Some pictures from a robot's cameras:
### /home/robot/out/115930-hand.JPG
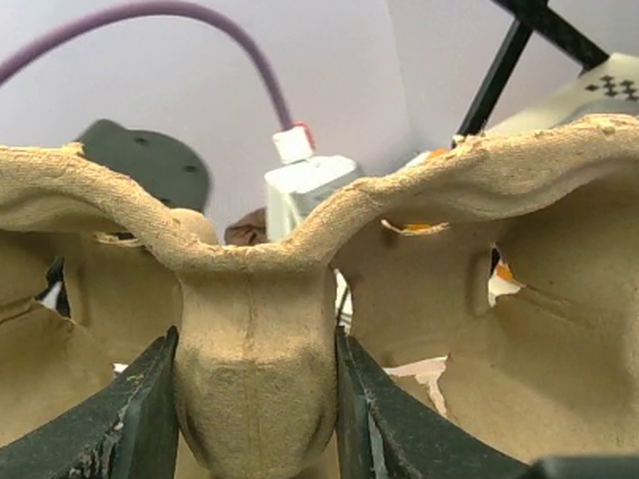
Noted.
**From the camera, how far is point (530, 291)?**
About 18.3 cm.

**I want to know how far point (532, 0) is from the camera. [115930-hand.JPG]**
Its depth is about 65.0 cm.

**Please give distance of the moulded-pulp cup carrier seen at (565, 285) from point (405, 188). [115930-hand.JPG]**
Looks like 7.4 cm.

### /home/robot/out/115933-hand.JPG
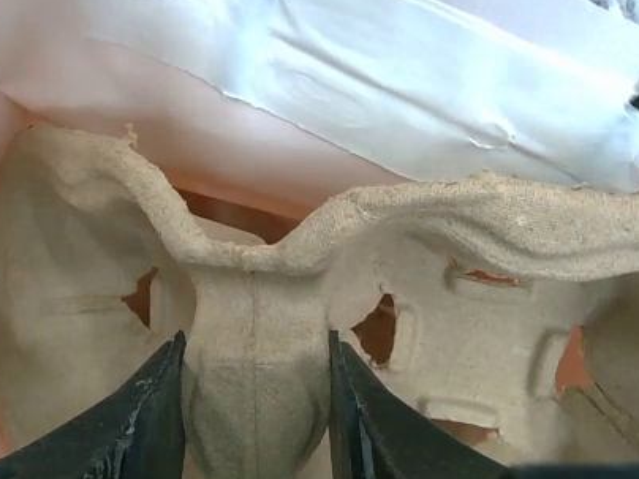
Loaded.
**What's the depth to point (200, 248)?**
Somewhere near 11.8 cm.

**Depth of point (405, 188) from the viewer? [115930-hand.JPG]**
Maybe 12.2 cm.

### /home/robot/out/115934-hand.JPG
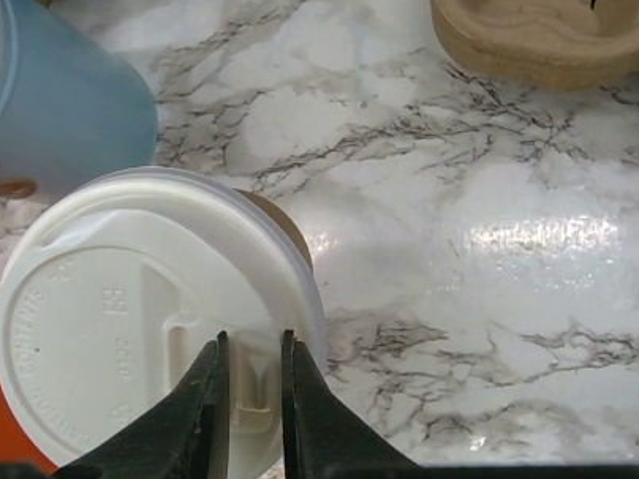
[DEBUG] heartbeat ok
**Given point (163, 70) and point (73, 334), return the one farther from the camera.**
My answer is point (163, 70).

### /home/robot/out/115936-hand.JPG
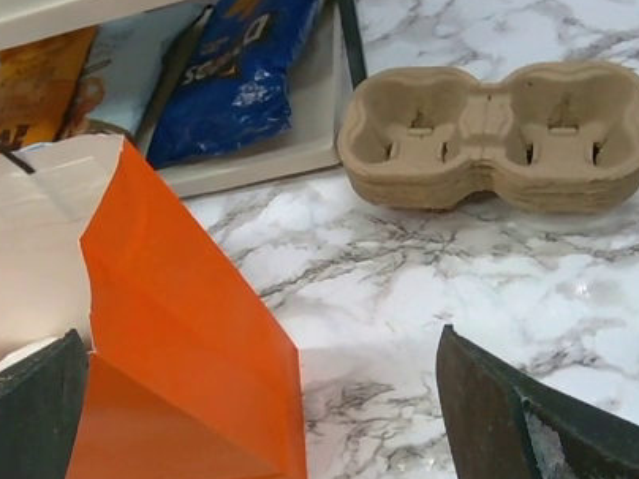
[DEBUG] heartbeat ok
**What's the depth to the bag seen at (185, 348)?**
About 30.0 cm.

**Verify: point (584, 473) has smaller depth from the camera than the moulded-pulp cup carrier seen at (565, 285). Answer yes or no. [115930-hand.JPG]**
yes

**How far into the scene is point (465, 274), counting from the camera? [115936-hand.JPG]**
Roughly 49.3 cm from the viewpoint.

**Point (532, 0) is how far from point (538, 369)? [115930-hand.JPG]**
I get 56.5 cm.

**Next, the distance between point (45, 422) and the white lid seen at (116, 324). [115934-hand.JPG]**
They're about 3.8 cm apart.

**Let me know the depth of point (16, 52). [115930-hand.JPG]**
70.1 cm or so.

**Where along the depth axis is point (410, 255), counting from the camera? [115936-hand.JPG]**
I'd estimate 51.6 cm.

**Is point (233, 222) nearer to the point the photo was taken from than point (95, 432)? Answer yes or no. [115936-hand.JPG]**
no

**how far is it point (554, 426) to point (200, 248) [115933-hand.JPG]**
About 10.7 cm apart.

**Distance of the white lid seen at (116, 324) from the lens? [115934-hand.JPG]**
14.9 cm, roughly.

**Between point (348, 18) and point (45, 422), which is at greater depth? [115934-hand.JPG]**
Point (348, 18) is the farther one.

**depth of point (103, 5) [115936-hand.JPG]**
Somewhere near 41.7 cm.

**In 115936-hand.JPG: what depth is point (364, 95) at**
Estimated at 50.6 cm.

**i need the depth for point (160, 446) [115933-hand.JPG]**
It's roughly 10.3 cm from the lens.

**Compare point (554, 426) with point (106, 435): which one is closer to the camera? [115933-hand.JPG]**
Point (106, 435) is closest.

